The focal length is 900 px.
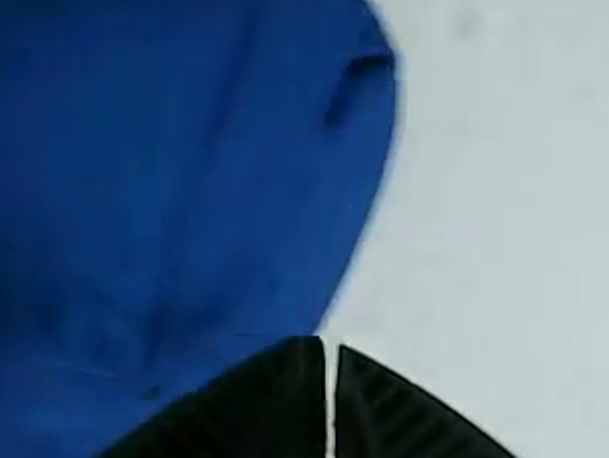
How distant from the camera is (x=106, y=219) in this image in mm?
237

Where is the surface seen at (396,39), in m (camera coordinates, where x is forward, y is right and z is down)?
(0.253, 0.026, -0.053)

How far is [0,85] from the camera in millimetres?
236

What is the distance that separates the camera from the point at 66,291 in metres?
0.237

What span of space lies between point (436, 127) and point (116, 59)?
0.290 feet

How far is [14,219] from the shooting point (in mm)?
235

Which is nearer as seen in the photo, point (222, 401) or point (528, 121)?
point (222, 401)

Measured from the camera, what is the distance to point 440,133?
0.830 feet

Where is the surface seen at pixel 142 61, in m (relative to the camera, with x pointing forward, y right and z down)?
(0.241, -0.042, -0.044)

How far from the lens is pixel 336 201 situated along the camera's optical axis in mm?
249

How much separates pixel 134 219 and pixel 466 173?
0.092 meters

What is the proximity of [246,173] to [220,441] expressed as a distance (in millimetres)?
138

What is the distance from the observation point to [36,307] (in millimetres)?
237

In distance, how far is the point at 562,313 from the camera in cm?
25.4

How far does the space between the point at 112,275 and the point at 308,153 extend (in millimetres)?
61

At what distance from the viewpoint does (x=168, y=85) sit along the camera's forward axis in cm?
24.2

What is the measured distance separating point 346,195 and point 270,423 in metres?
0.138

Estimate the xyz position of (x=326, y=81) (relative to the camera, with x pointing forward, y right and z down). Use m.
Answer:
(0.249, 0.006, -0.041)

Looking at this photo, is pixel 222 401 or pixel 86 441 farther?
pixel 86 441

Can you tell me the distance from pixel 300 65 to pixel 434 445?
157 millimetres

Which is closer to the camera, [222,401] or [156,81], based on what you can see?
[222,401]
